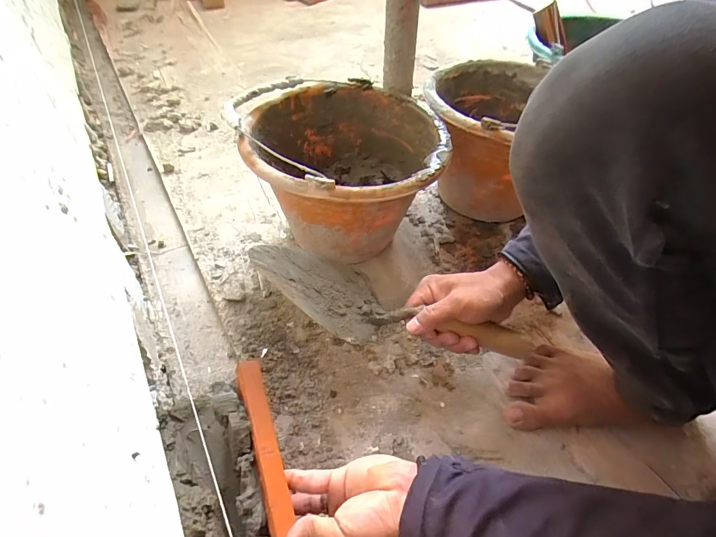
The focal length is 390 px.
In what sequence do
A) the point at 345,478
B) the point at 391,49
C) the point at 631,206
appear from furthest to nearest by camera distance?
the point at 391,49 → the point at 345,478 → the point at 631,206

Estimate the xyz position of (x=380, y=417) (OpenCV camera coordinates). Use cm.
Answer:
(2.5, 16.8, 43.7)

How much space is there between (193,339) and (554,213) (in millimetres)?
436

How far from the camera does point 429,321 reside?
379mm

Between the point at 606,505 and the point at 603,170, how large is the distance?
203 mm

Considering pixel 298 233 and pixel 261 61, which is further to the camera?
pixel 261 61

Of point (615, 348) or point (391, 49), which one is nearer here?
point (615, 348)

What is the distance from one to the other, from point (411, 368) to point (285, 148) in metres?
0.346

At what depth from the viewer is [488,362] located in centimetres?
48.0

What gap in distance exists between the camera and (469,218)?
0.623m

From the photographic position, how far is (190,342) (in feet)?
1.606

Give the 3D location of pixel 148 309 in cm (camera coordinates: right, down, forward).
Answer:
(-27.6, 5.4, 50.8)

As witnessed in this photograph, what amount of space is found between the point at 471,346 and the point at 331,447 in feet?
0.604

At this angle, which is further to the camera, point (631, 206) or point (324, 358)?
point (324, 358)

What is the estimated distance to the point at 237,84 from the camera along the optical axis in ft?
2.682

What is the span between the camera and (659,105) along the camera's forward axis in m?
0.173

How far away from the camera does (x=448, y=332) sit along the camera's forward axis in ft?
1.318

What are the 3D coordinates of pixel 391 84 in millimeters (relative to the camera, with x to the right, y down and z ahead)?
(47, -257, 542)

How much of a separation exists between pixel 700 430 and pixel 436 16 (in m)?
1.073

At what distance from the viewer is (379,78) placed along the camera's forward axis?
3.030 ft

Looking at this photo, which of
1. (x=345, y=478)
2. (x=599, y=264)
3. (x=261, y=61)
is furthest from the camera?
(x=261, y=61)

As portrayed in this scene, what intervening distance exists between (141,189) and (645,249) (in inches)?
27.28

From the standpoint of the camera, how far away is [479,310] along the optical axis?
1.250 feet
